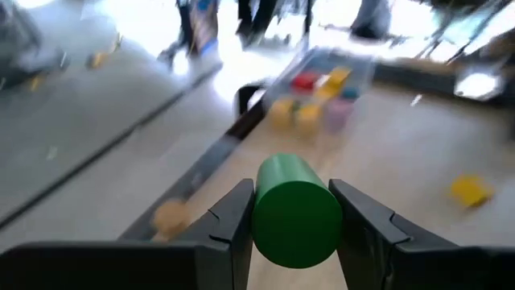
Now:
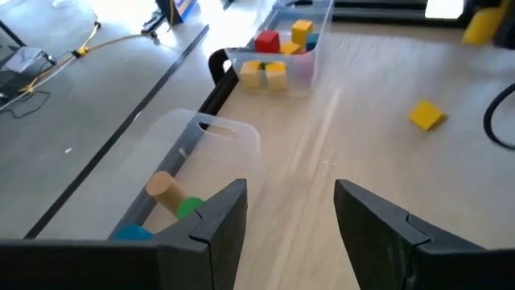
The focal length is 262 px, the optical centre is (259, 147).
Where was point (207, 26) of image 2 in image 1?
[221, 63]
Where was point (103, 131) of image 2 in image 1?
[94, 143]
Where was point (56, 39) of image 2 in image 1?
[74, 48]
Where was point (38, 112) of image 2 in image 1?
[32, 110]
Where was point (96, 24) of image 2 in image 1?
[116, 44]
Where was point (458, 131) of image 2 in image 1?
[507, 215]
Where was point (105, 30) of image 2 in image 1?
[123, 48]
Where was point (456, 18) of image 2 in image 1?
[487, 97]
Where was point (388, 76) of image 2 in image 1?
[423, 142]
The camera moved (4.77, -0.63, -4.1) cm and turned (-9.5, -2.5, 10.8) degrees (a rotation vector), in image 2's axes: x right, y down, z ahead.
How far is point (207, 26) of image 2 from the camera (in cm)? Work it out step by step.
Match in image 1: (221, 63)
Lens distortion: small
With the camera's turn undone = (221, 63) rotated by (9.5, 2.5, -10.8) degrees = (210, 21)
Parallax in y = 21 - 26 = -5 px, too small to triangulate
Depth ≈ 236.2 cm
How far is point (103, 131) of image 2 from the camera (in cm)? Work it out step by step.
Match in image 1: (94, 143)
Lens distortion: small
With the camera's turn undone = (94, 143) rotated by (9.5, 2.5, -10.8) degrees = (107, 130)
Parallax in x = 107 - 103 = 4 px, too small to triangulate
Depth ≈ 176.9 cm
